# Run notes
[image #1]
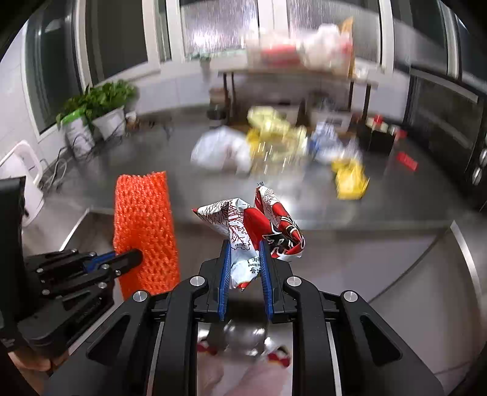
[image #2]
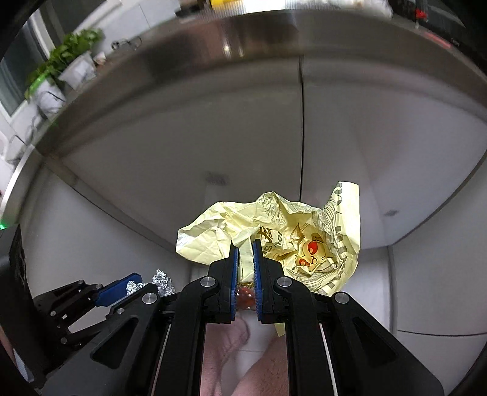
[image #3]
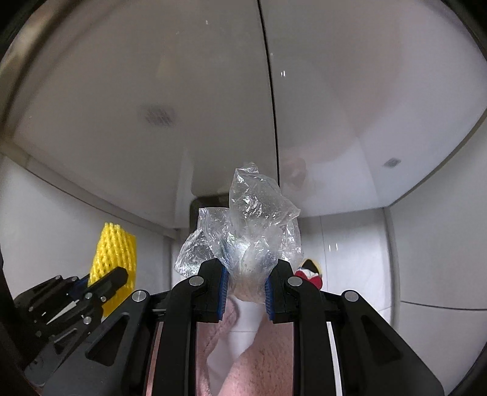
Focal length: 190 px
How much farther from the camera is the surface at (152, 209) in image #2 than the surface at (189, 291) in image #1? 328 millimetres.
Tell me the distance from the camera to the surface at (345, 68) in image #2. 111 millimetres.
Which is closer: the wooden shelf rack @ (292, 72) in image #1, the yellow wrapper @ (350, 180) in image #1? The yellow wrapper.
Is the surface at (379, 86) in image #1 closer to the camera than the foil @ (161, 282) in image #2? No.
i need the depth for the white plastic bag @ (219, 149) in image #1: 343 millimetres.
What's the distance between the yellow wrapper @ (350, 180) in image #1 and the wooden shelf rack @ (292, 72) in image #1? 338 millimetres.
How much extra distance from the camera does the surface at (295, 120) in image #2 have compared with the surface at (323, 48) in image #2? 82 millimetres.
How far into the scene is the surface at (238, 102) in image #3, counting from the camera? 174 millimetres.
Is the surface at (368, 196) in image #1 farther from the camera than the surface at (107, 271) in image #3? Yes.
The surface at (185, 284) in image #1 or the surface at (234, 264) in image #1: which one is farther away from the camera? The surface at (234, 264) in image #1.
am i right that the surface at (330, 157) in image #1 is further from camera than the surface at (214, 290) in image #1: Yes.
